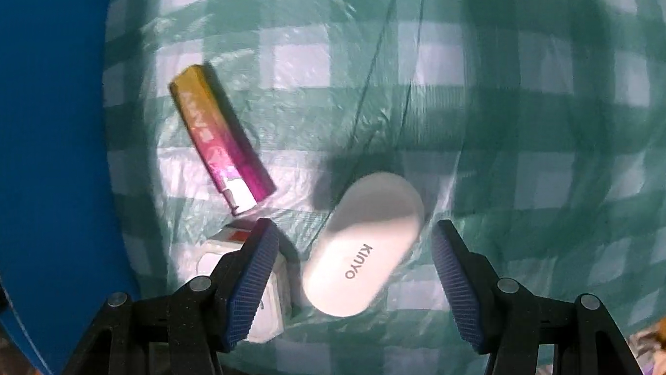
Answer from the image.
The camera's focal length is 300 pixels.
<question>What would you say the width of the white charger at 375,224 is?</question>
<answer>3.5 centimetres</answer>
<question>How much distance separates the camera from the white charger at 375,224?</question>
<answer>11.9 centimetres</answer>
